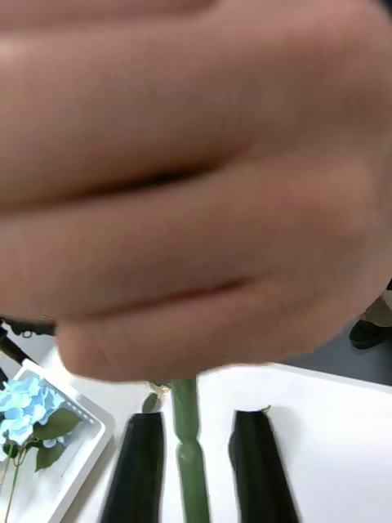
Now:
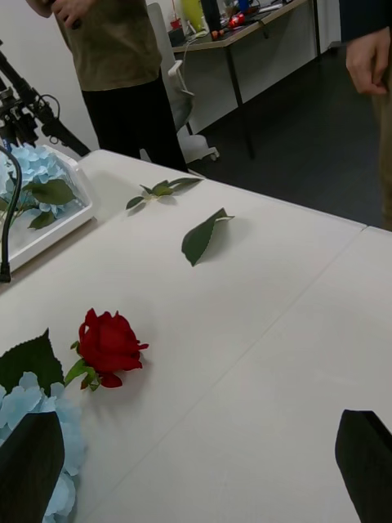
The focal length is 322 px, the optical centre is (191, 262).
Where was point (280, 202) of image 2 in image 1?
[311, 375]
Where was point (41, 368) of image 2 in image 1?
out of view
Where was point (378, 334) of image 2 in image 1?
out of view
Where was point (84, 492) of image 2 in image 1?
out of view
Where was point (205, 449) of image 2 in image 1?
out of view
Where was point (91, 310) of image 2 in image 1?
out of view
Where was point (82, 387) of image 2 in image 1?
out of view
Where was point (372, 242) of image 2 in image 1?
out of view
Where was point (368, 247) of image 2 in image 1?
out of view
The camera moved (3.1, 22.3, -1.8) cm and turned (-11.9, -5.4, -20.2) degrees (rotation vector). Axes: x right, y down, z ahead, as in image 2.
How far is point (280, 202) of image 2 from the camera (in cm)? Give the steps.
Same point in image 1: (311, 375)
Lens distortion: small
With the camera's turn undone = (311, 375) rotated by (11.9, 5.4, 20.2) degrees = (303, 346)
Parallax in y = 346 - 202 = 144 px
Pixels from centre = 346 - 262 = 84 px
Depth = (focal length * move down - pixels from centre * move ahead) / parallax = (322 * 22.3 - 84 * (-1.8)) / 144 = (7180.6 - (-151.2)) / 144 = 7331.8 / 144 = 50.9 cm
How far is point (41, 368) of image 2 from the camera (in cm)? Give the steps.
Same point in image 1: out of view, so can't triangulate
Depth by eye ~ 32.1 cm
